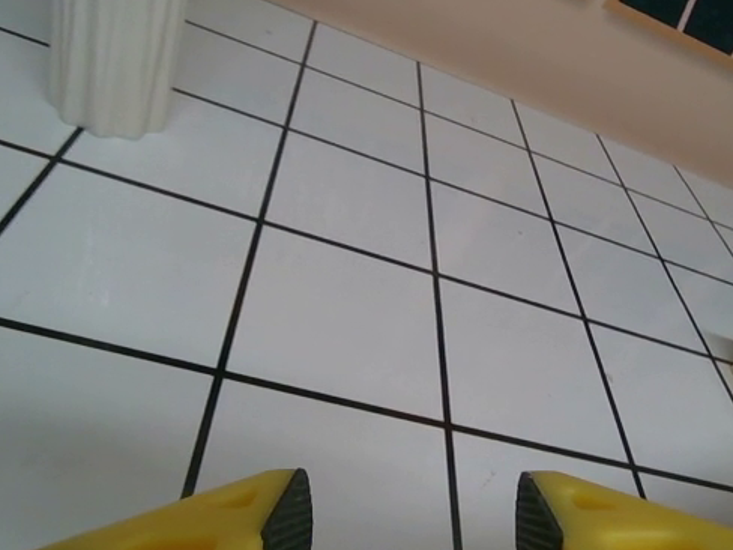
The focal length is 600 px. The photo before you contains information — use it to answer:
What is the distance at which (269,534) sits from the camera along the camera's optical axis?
73mm

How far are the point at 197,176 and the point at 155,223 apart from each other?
1.83 inches

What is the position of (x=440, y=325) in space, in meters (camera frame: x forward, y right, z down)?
(0.303, 0.038, 0.026)

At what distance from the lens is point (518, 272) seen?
0.36m

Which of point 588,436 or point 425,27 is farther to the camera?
point 425,27

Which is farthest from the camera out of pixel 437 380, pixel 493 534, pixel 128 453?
pixel 437 380

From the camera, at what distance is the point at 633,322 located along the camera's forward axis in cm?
36.9

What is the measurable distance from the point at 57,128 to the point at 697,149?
24.64 inches

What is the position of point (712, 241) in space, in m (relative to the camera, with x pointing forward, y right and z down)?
(0.510, 0.310, -0.030)

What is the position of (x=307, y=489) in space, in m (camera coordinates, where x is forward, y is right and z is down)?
(0.093, -0.009, 0.034)

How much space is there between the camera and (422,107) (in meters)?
0.48

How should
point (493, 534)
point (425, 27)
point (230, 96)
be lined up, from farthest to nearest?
point (425, 27) > point (230, 96) > point (493, 534)

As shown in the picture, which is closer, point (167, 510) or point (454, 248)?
point (167, 510)

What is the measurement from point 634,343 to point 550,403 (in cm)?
9.9

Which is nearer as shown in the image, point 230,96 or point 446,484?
point 446,484

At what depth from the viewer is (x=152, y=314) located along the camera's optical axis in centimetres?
24.7

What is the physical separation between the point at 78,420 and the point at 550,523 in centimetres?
18.0

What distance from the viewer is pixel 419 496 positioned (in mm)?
228

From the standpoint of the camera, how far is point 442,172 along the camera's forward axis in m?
0.42

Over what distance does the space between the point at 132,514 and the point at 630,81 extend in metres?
0.60

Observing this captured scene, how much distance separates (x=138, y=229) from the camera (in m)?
0.28

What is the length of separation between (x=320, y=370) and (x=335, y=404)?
0.059 feet

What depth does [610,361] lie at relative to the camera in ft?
1.09
